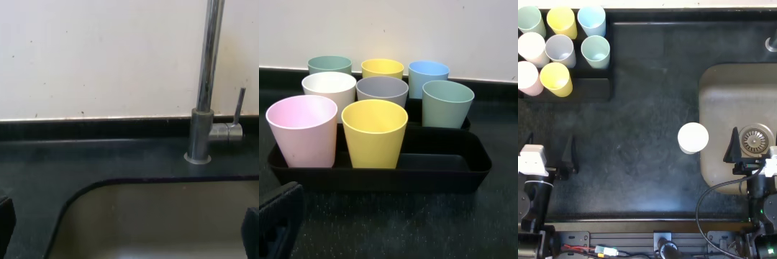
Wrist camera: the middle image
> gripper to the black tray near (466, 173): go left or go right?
Right.
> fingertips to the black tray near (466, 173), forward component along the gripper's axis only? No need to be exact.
Approximately 17 cm.
